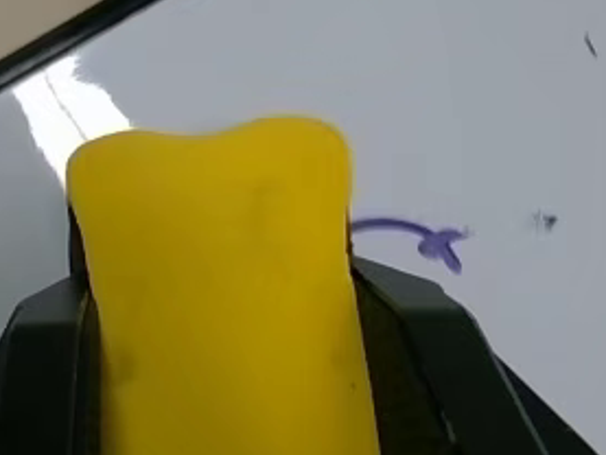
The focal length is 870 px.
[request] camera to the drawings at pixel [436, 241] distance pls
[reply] about 4.8 inches
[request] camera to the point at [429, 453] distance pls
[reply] about 2.9 inches
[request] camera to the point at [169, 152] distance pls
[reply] about 4.0 inches
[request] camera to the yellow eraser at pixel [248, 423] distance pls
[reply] about 3.3 inches
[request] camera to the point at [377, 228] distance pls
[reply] about 4.8 inches
